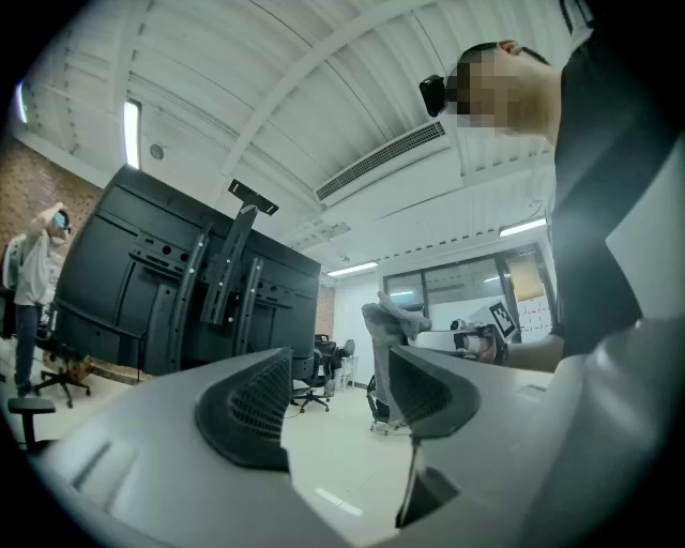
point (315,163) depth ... 5.2 feet.
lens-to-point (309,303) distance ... 3.1 feet.
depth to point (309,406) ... 7.0 feet.
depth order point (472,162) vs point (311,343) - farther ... Point (472,162).
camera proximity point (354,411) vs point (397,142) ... Point (397,142).
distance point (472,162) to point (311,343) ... 7.8 feet.
